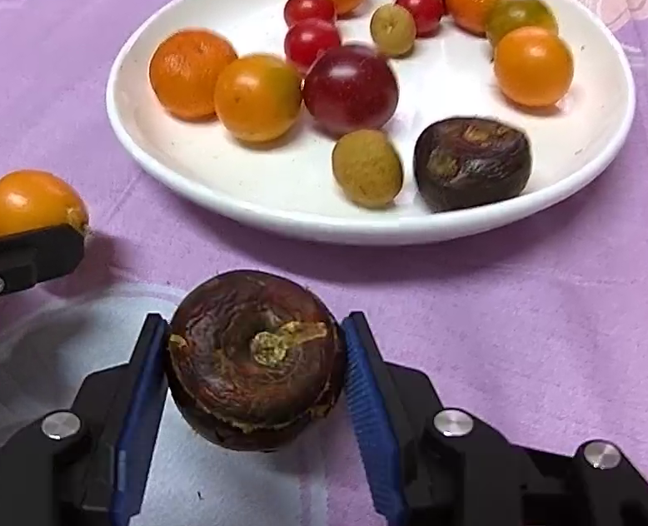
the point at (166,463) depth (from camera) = 0.145 metres
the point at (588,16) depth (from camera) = 0.224 metres
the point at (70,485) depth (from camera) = 0.067 metres
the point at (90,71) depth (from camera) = 0.281 metres
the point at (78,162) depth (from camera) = 0.229 metres
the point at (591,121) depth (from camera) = 0.199 metres
